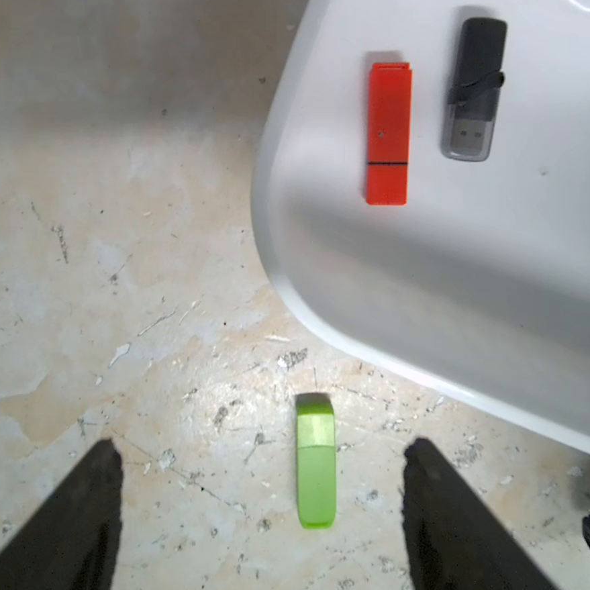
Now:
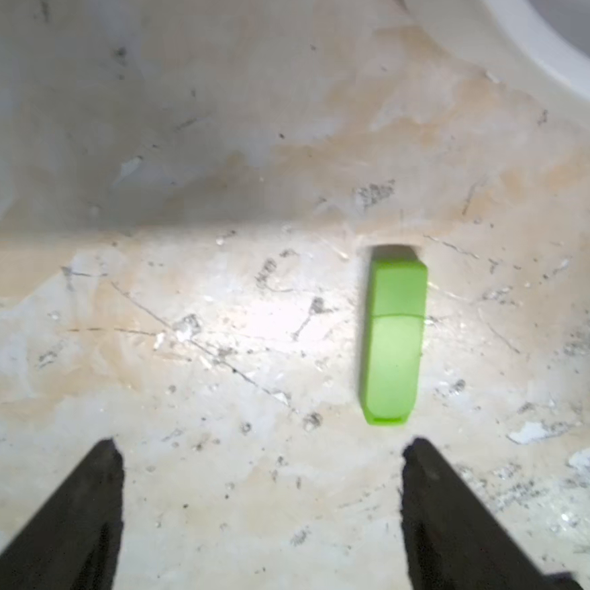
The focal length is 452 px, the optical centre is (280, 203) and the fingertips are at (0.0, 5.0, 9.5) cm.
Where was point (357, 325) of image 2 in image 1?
[291, 452]
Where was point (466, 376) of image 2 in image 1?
[378, 486]
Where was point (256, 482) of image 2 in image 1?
[224, 574]
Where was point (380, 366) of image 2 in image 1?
[307, 483]
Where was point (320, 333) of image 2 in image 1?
[264, 458]
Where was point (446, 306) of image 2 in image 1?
[355, 435]
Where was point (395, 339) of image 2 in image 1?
[316, 464]
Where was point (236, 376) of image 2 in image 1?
[204, 493]
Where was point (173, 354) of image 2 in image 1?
[157, 478]
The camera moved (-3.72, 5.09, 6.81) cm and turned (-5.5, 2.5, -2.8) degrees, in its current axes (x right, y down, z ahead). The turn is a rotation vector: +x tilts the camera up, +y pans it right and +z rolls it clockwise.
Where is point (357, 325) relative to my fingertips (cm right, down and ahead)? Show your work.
Match in image 1: (291, 452)
Lens distortion: small
Without the rotation = (291, 452) rotated by (5.5, -2.5, 2.8) degrees = (261, 398)
Disparity in x = 261 − 357 = -96 px
Pixels from centre = 261 − 280 = -19 px
Depth = (focal length × move right − pixels from centre × move ahead) ÷ disparity = (452 × (-3.72) − (-19) × 6.81) ÷ (-96) = (-1681.44 − (-129.39)) ÷ (-96) = -1552.05 ÷ (-96) = 16.2 cm
Right of the camera ≈ 2.8 cm
Down from the camera ≈ 4.1 cm
From the fingertips = (right, down, depth) − fingertips = (2.8, 4.1, 16.2) − (0.0, 5.0, 9.5) = (2.8, -0.9, 6.7) cm
If I closed now, would that point be between the fingertips? no
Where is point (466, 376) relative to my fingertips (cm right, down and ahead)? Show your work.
Match in image 1: (378, 486)
Lens distortion: small
Without the rotation = (378, 486) rotated by (5.5, -2.5, 2.8) degrees = (341, 431)
Disparity in x = 341 − 466 = -125 px
Pixels from centre = 341 − 280 = 61 px
Depth = (focal length × move right − pixels from centre × move ahead) ÷ disparity = (452 × (-3.72) − 61 × 6.81) ÷ (-125) = (-1681.44 − 415.41) ÷ (-125) = -2096.85 ÷ (-125) = 16.8 cm
Right of the camera ≈ 7.0 cm
Down from the camera ≈ 6.0 cm
From the fingertips = (right, down, depth) − fingertips = (7.0, 6.0, 16.8) − (0.0, 5.0, 9.5) = (7.0, 1.0, 7.3) cm
If I closed now, would that point be between the fingertips? no
